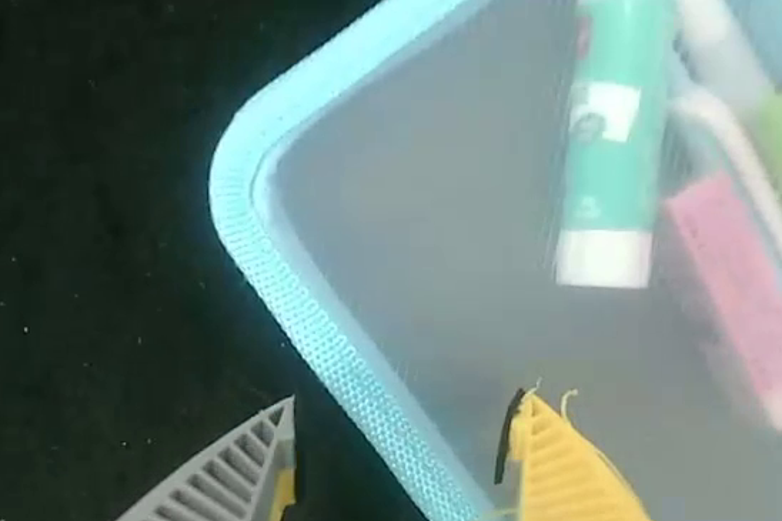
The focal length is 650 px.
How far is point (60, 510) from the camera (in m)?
0.16
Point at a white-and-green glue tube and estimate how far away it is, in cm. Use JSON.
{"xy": [627, 30], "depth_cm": 15.0}
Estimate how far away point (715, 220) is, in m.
0.15
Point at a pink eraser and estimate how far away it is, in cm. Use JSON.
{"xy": [757, 329], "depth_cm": 15.8}
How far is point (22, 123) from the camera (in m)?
0.15
